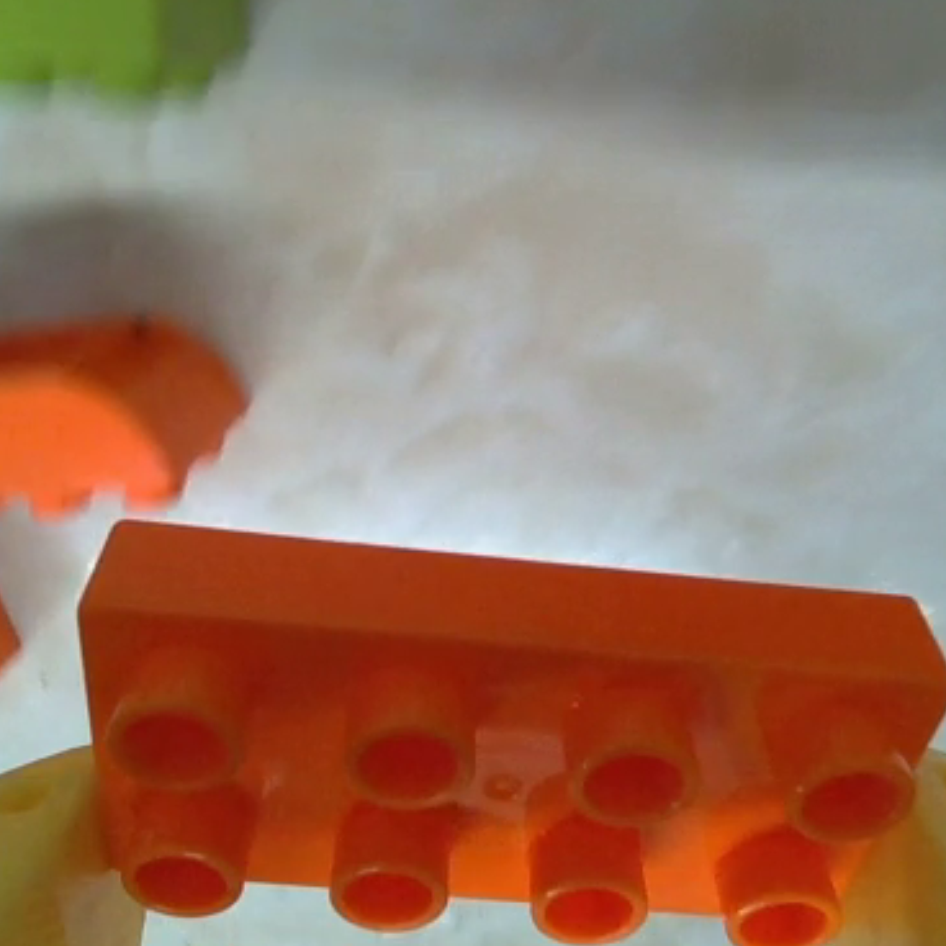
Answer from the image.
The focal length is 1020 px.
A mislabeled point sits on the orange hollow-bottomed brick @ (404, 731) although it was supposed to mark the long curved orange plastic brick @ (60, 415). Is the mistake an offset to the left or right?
right

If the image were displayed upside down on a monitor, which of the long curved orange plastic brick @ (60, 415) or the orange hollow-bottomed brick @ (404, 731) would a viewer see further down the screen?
the long curved orange plastic brick

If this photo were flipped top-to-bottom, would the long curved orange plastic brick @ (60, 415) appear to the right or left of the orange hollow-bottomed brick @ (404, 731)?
left

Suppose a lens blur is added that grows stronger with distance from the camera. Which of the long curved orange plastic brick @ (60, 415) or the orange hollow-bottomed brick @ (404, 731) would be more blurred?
the long curved orange plastic brick

